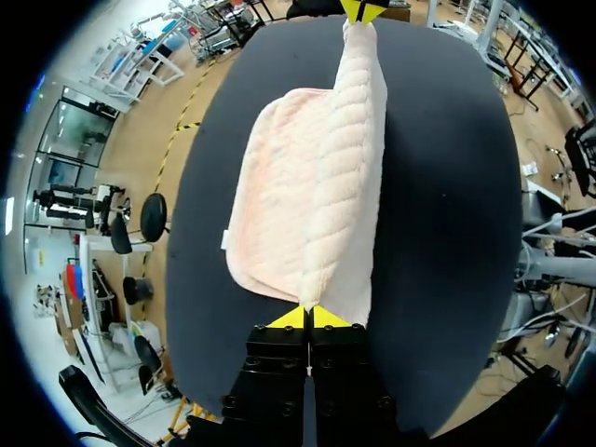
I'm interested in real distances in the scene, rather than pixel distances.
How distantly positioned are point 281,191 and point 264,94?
0.744 ft

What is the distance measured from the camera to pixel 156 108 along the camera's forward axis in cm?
155.7

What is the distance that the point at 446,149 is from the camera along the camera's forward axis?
231 mm

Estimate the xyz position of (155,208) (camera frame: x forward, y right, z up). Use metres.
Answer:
(0.874, -0.855, 0.129)

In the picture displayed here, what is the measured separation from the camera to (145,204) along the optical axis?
2.960ft

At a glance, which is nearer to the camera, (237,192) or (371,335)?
(371,335)

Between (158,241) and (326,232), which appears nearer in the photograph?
(326,232)

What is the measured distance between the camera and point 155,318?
1.237 m

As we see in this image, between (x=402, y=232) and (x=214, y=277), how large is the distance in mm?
307

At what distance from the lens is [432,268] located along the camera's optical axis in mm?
230

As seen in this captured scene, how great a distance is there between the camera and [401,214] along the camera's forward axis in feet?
0.807

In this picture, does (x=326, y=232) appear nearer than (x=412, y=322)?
Yes

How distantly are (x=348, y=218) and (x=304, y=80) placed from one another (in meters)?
0.331

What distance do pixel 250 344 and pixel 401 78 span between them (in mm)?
425

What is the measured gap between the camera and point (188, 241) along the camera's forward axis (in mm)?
332

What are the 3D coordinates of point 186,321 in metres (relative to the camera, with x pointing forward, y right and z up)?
(0.322, -0.246, -0.188)

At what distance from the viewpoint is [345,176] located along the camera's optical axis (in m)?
0.122

